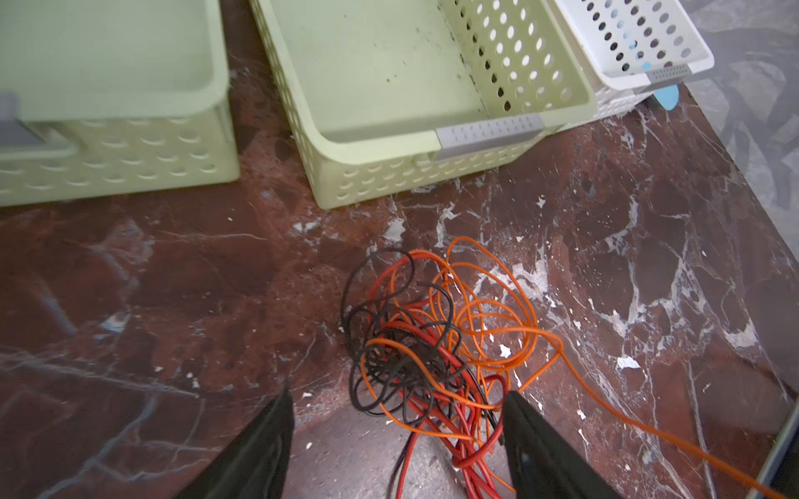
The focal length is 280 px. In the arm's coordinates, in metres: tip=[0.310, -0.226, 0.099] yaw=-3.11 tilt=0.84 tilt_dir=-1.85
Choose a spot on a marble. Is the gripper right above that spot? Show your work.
Marble: pixel (170, 297)
Going straight down, the gripper lands at: (347, 382)
Error right in the picture ≈ -0.105 m
Error up in the picture ≈ 0.046 m
Picture right, in the arm's axes = (cos(yaw), sin(yaw)) = (cos(-3.11), sin(-3.11)) = (-1.000, -0.032)
Picture up, in the arm's axes = (-sin(yaw), cos(yaw)) = (0.032, -1.000)
Move = error right × picture right + error up × picture up = -0.105 × (-1.000, -0.032) + 0.046 × (0.032, -1.000) = (0.106, -0.043) m
Goal = tip + move = (0.310, -0.226) + (0.106, -0.043) = (0.416, -0.269) m
Length of the move = √(0.106² + (-0.043)²) = 0.114 m
Lined up (within 0.02 m)? 0.114 ≥ 0.02, so no
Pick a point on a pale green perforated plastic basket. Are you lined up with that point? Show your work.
Pale green perforated plastic basket: pixel (423, 89)
Going straight down, the gripper lands at: (347, 382)
Error right in the picture ≈ 0.057 m
Error up in the picture ≈ 0.233 m
Picture right, in the arm's axes = (cos(yaw), sin(yaw)) = (cos(-3.11), sin(-3.11)) = (-1.000, -0.032)
Picture up, in the arm's axes = (-sin(yaw), cos(yaw)) = (0.032, -1.000)
Move = error right × picture right + error up × picture up = 0.057 × (-1.000, -0.032) + 0.233 × (0.032, -1.000) = (-0.050, -0.235) m
Goal = tip + move = (0.310, -0.226) + (-0.050, -0.235) = (0.260, -0.461) m
Length of the move = √((-0.050)² + (-0.235)²) = 0.240 m
Lined up (within 0.02 m)? 0.240 ≥ 0.02, so no
